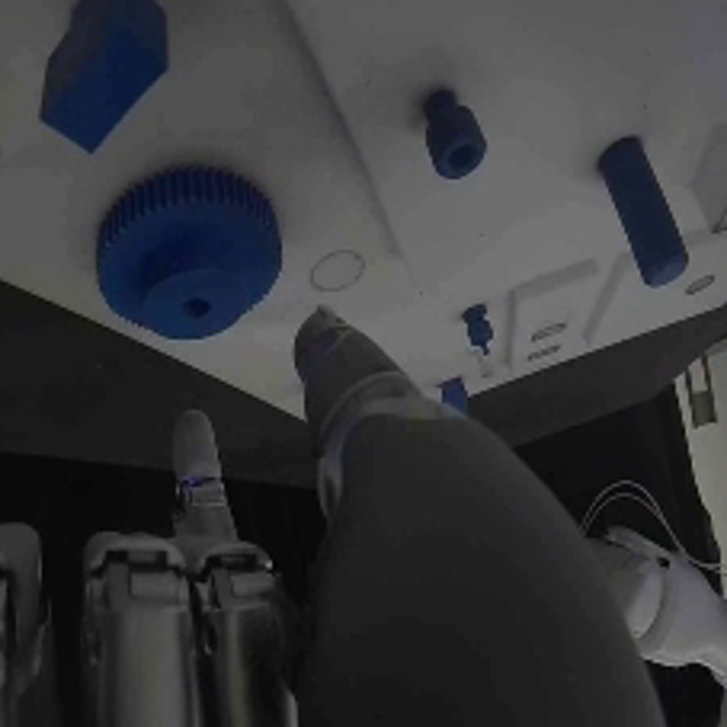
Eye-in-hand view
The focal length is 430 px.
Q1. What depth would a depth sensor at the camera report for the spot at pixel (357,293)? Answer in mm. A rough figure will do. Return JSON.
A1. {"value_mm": 198}

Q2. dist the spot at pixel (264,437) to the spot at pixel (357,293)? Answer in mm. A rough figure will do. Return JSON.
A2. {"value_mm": 182}

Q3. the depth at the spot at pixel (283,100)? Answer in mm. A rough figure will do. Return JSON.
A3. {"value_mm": 107}

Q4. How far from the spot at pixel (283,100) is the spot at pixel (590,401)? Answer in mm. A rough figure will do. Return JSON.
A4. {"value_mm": 596}

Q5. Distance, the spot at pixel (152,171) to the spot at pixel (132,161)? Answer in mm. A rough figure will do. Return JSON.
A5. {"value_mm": 6}

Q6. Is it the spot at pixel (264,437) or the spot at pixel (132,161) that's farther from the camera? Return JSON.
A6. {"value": "spot at pixel (264,437)"}

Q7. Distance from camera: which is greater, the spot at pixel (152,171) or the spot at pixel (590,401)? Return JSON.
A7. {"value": "spot at pixel (590,401)"}

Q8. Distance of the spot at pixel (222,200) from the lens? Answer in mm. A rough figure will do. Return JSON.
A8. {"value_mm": 114}

